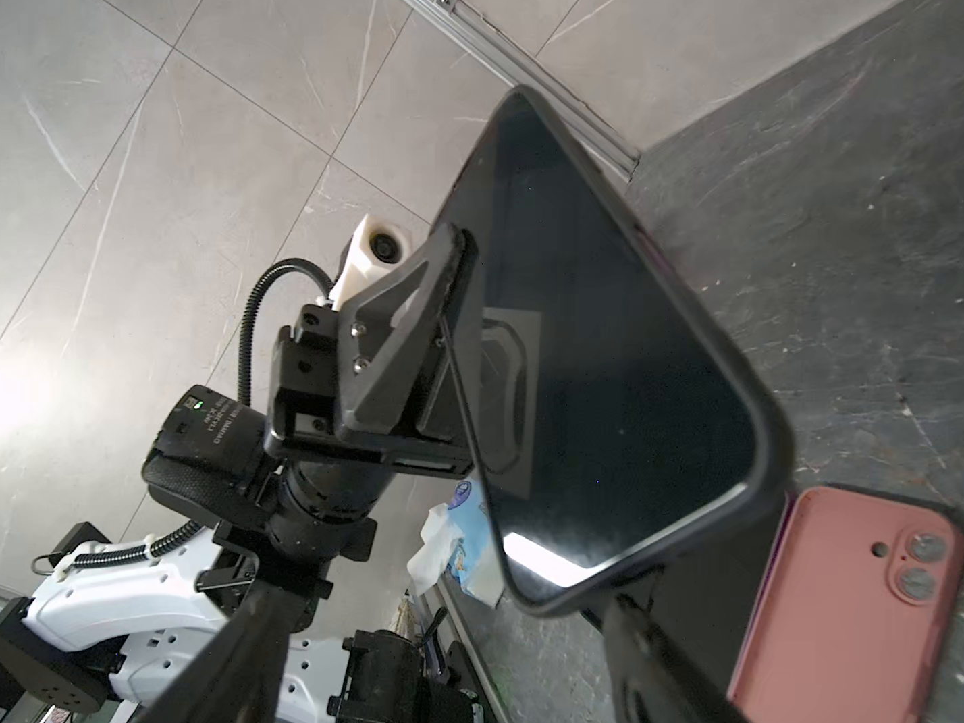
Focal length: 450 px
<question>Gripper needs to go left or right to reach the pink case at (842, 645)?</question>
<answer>Right.</answer>
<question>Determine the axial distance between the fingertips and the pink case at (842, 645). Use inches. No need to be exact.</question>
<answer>3 in.</answer>
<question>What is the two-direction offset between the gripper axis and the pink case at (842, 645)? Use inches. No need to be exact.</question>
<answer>Right: 8 in / down: 6 in.</answer>
